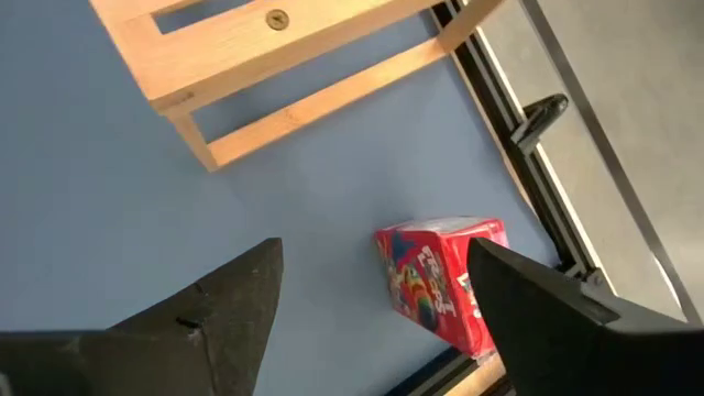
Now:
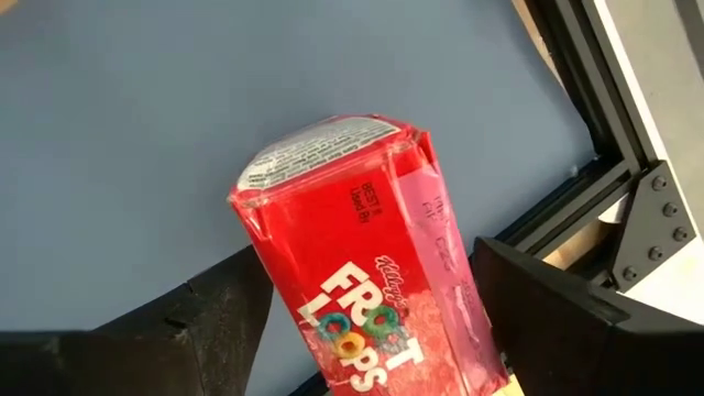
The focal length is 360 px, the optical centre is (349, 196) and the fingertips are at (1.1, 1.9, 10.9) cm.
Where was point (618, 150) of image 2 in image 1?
[572, 257]
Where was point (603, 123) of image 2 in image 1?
[562, 241]
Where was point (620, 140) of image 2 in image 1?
[573, 252]
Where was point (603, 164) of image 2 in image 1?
[565, 266]
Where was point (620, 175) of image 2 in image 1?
[576, 273]
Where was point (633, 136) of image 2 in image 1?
[581, 253]
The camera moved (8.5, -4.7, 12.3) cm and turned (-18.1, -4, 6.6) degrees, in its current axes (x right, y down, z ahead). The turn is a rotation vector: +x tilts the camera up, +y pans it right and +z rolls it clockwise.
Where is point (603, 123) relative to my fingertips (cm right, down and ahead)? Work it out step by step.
Match in image 1: (562, 241)
Lens distortion: small, but the point shifts too little to triangulate reliably
Depth ~ 20.7 cm
Right of the camera ~ 14.8 cm
Down from the camera ~ -4.3 cm
Offset = (right, down, depth) - fingertips = (14.8, -4.3, 20.7) - (1.1, 1.9, 10.9) = (13.7, -6.2, 9.8) cm
Between the fingers? no
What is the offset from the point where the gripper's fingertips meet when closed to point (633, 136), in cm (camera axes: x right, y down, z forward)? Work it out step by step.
Match in image 1: (581, 253)
Lens distortion: small
Without the rotation = (581, 253) rotated by (18.1, 4, -6.6) degrees = (620, 108)
Disparity in y = 108 - 136 = -28 px
Pixels from centre = 108 - 196 = -88 px
Depth = (focal length * move down - pixels from centre * move ahead) / disparity = (360 * (-4.7) - (-88) * 12.3) / (-28) = (-1692 - (-1082.4)) / (-28) = -609.6 / (-28) = 21.8 cm
Right of the camera ~ 17.4 cm
Down from the camera ~ -3.7 cm
Offset = (right, down, depth) - fingertips = (17.4, -3.7, 21.8) - (1.1, 1.9, 10.9) = (16.3, -5.6, 10.9) cm
Between the fingers? no
